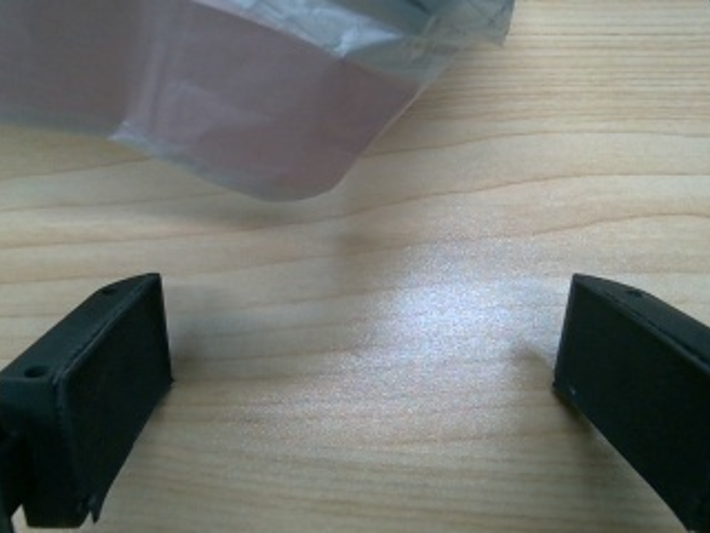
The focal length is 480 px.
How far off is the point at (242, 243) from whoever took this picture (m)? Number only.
0.118
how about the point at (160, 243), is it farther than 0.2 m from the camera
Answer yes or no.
no
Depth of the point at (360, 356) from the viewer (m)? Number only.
0.107
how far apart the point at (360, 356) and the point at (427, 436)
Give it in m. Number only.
0.021
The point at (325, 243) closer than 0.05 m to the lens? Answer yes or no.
no
